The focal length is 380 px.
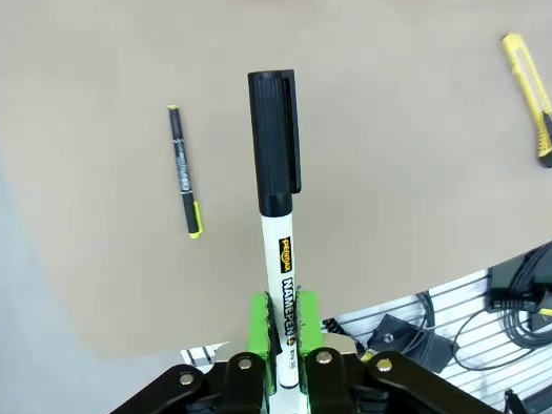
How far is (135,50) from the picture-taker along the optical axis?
351mm

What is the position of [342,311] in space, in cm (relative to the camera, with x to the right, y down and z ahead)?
(7.4, 11.5, 40.4)

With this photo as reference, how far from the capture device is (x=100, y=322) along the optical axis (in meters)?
0.430

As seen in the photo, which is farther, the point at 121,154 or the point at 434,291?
the point at 434,291

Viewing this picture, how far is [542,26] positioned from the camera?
1.010 ft

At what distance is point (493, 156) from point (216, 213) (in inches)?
11.74

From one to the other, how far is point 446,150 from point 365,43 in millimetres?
133

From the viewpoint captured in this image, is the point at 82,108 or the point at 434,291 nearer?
the point at 82,108

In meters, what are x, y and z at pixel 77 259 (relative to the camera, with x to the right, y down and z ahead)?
(-0.241, 0.062, 0.416)

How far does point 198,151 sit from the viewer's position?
373mm

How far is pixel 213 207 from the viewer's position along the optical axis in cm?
38.6

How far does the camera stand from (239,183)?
1.241ft

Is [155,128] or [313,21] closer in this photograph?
[313,21]

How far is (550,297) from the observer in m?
0.485

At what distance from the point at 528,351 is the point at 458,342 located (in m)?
0.162

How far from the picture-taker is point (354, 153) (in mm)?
363

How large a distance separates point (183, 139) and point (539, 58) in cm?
39.2
